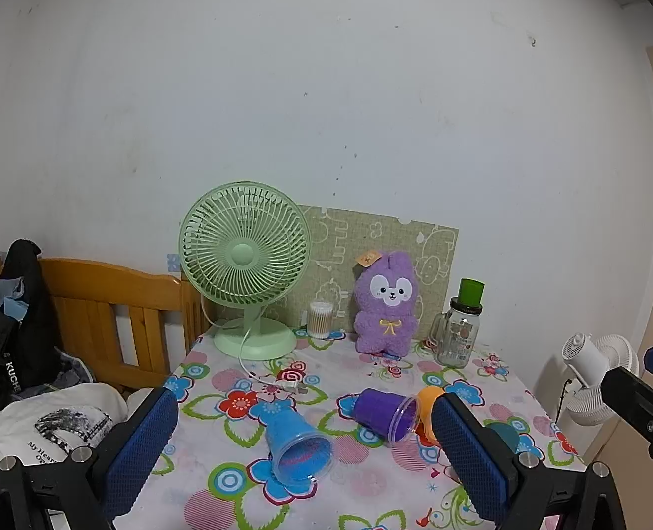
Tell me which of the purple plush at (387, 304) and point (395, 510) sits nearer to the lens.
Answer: point (395, 510)
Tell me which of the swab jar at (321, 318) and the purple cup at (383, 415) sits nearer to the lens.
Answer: the purple cup
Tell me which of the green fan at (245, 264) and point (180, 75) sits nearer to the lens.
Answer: the green fan at (245, 264)
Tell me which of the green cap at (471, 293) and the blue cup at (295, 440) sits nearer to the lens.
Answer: the blue cup
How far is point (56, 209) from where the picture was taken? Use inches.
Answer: 24.4 in
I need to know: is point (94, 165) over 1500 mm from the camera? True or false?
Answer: false
